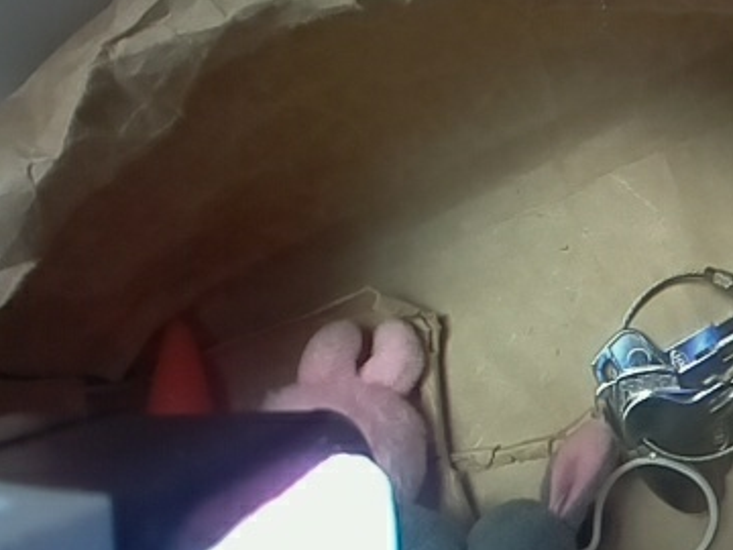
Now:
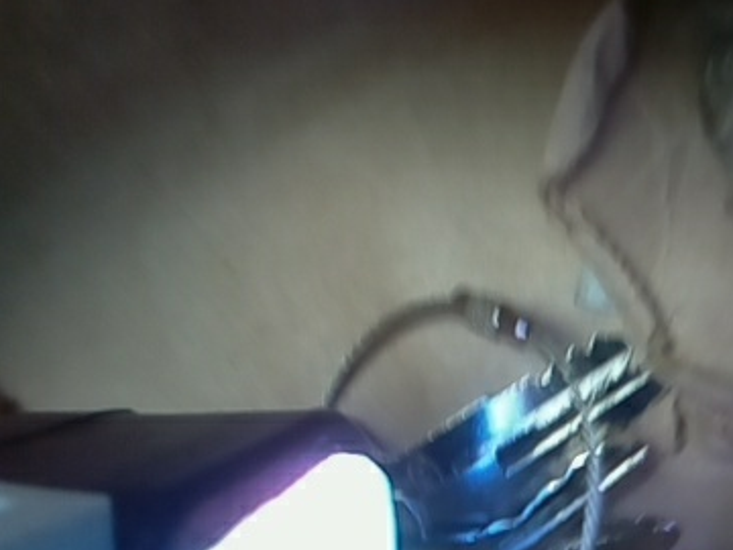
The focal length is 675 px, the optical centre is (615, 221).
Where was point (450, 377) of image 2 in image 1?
[691, 312]
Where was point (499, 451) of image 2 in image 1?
[719, 349]
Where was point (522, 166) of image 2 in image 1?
[729, 202]
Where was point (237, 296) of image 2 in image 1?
[574, 263]
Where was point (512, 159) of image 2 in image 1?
[723, 199]
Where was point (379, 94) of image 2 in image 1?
[651, 159]
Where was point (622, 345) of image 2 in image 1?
out of view
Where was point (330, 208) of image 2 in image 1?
[625, 220]
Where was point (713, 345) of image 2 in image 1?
out of view
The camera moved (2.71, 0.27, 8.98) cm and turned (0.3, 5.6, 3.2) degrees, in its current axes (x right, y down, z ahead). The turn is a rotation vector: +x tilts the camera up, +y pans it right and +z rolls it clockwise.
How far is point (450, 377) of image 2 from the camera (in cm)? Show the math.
Same point in image 1: (691, 312)
Lens distortion: small
Corrected for the turn = (691, 312) rotated by (-0.3, -5.6, -3.2) degrees = (630, 312)
Shift in x = 630 - 450 = 180 px
Pixels from centre = 630 - 615 = 15 px
Depth = (focal length * move right - pixels from centre * move ahead) / shift = (675 * 2.71 - 15 * 8.98) / 180 = (1829.25 - 134.7) / 180 = 1694.55 / 180 = 9.4 cm
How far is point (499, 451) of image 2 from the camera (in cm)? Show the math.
Same point in image 1: (719, 349)
Lens distortion: small
Corrected for the turn = (719, 349) rotated by (-0.3, -5.6, -3.2) degrees = (659, 347)
Shift in x = 659 - 499 = 160 px
Pixels from centre = 659 - 615 = 44 px
Depth = (focal length * move right - pixels from centre * move ahead) / shift = (675 * 2.71 - 44 * 8.98) / 160 = (1829.25 - 395.12) / 160 = 1434.13 / 160 = 9.0 cm
